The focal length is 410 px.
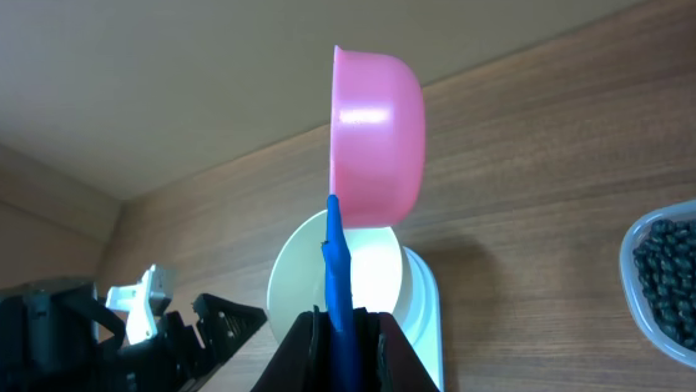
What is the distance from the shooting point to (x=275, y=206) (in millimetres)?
684

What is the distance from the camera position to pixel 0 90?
0.686 m

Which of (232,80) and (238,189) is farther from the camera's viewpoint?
(238,189)

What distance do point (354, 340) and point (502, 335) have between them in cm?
36.4

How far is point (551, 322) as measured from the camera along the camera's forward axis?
0.379 metres

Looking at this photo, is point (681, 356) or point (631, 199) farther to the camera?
point (631, 199)

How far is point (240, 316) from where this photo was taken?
40.2 cm

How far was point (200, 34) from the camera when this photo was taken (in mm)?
557

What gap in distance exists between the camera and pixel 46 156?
867 mm

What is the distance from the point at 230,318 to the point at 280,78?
14.83 inches

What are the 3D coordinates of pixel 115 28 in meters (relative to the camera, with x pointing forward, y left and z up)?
(0.556, 0.326, 0.236)

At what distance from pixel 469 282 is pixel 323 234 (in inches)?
6.69

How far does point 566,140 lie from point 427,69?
0.733ft

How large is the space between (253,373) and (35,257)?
0.626 metres

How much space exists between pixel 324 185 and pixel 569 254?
14.09 inches

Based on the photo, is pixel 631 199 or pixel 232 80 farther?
pixel 232 80

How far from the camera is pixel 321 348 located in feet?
0.272

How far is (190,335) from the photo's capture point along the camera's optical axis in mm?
369

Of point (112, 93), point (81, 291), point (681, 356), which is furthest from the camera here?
point (112, 93)

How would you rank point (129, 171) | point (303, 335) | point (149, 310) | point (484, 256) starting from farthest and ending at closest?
point (129, 171) → point (484, 256) → point (149, 310) → point (303, 335)

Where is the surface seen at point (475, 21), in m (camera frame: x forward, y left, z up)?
(0.508, -0.164, 0.223)

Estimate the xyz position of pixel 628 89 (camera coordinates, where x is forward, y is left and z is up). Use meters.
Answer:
(0.432, -0.305, 0.116)

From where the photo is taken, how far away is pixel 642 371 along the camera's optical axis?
328mm
